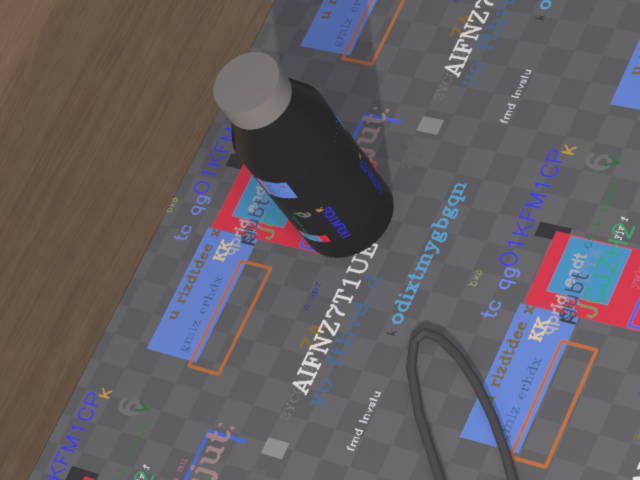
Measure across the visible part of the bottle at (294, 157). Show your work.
Actual size ≈ 4.3 cm
Edge pixels: (260, 183), (341, 123)
Apparent size = √((341 − 260)² + (183 − 123)²) = 101 px
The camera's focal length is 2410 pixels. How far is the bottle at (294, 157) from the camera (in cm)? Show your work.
Depth = focal length × actual size ÷ apparent size = 2410 × 4.3 ÷ 101 = 102.6 cm
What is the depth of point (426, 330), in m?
1.031
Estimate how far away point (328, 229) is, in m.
1.053
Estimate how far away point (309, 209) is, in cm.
103.9
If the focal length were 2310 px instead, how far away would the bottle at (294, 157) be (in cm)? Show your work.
Depth = focal length × actual size ÷ apparent size = 2310 × 4.3 ÷ 101 = 98.3 cm
